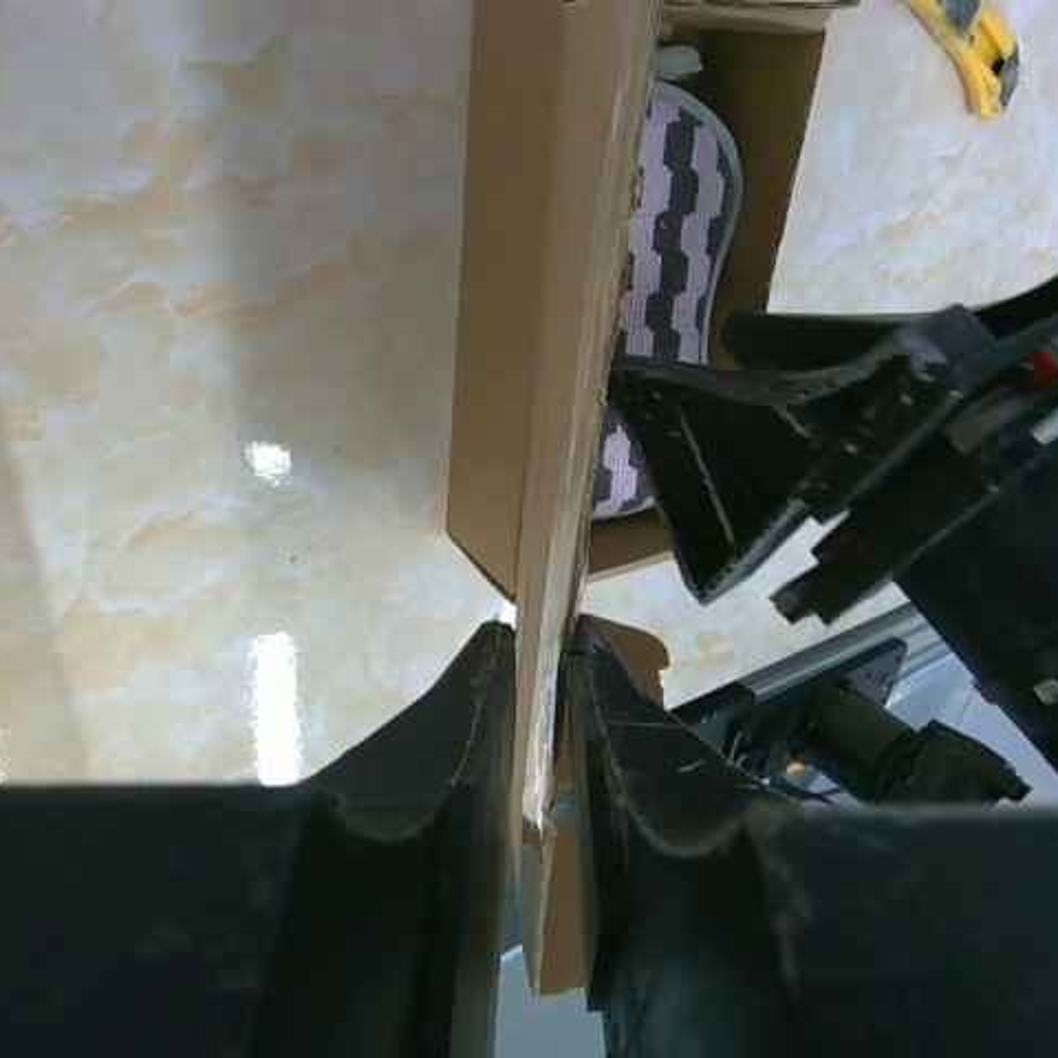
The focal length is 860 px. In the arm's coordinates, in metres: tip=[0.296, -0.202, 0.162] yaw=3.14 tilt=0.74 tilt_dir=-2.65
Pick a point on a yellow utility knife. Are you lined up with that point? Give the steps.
Yellow utility knife: at (970, 31)
Spot straight below the gripper: (226, 391)
Offset right in the picture ~ 0.337 m
Offset up in the picture ~ 0.083 m
Picture right, in the arm's axes = (cos(yaw), sin(yaw)) = (cos(3.14), sin(3.14)) = (-1.000, 0.002)
Picture up, in the arm's axes = (-sin(yaw), cos(yaw)) = (-0.002, -1.000)
Move = offset right * picture right + offset up * picture up = 0.337 * (-1.000, 0.002) + 0.083 * (-0.002, -1.000) = (-0.337, -0.082) m
Target = tip + move = (0.296, -0.202) + (-0.337, -0.082) = (-0.041, -0.284) m
Length of the move = sqrt((-0.337)**2 + (-0.082)**2) = 0.347 m
Lined up (within 0.02 m)? 0.347 >= 0.02, so no
